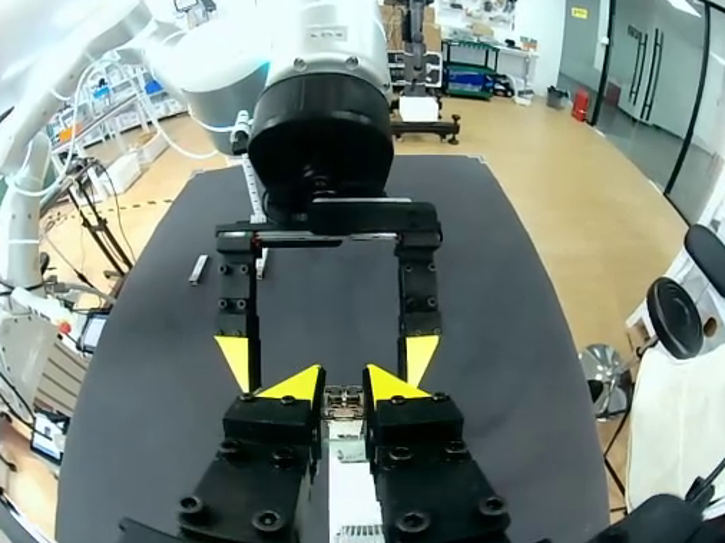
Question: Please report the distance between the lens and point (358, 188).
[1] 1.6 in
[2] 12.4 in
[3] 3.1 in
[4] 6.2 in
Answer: 4

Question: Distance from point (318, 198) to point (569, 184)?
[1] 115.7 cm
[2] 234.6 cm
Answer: 2

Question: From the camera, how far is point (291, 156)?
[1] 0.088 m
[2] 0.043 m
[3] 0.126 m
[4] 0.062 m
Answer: 3

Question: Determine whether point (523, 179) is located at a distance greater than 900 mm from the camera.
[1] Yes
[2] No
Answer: 1

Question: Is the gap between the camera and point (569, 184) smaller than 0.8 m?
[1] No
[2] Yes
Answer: 1

